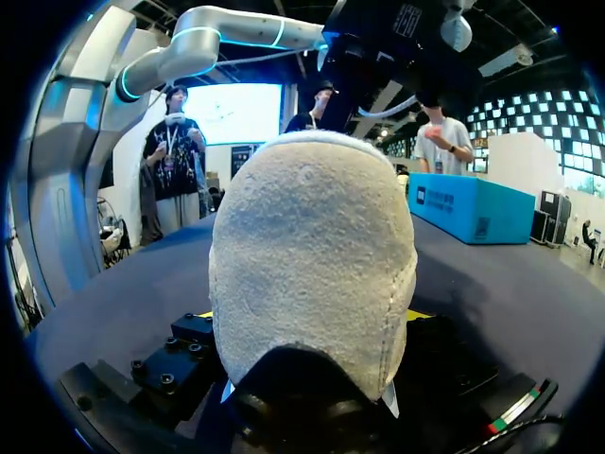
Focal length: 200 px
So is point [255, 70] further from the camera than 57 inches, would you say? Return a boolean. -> True
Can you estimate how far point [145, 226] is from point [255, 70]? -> It's about 162.2 inches.
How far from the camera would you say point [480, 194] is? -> It's roughly 11.7 inches from the lens.
